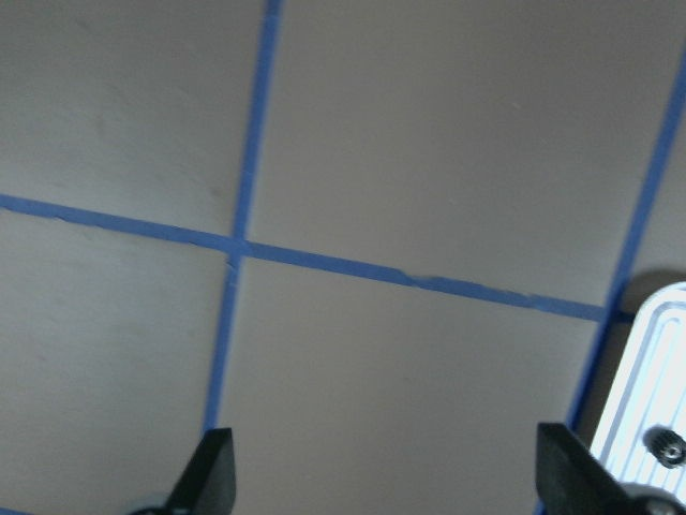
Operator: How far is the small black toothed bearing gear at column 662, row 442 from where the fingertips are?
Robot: That's about 264 mm.
